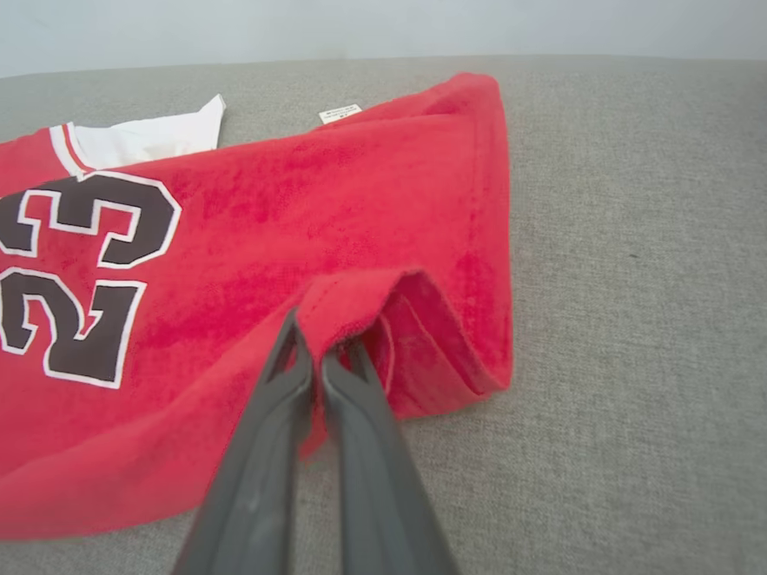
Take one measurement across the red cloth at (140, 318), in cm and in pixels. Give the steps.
Actual span ≈ 13.5 cm
Opposite edges: (120, 168), (167, 516)
Span in the image = √((167 − 120)² + (516 − 168)²) = 351 px
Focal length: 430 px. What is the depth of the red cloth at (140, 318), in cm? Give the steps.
Distance from the camera = focal length × actual span / span in the image = 430 × 13.5 / 351 = 16.5 cm
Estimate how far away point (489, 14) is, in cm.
40.5
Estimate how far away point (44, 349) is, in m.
0.164
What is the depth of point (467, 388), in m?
0.129
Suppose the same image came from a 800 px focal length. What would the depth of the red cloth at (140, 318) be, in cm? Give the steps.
Distance from the camera = focal length × actual span / span in the image = 800 × 13.5 / 351 = 30.8 cm
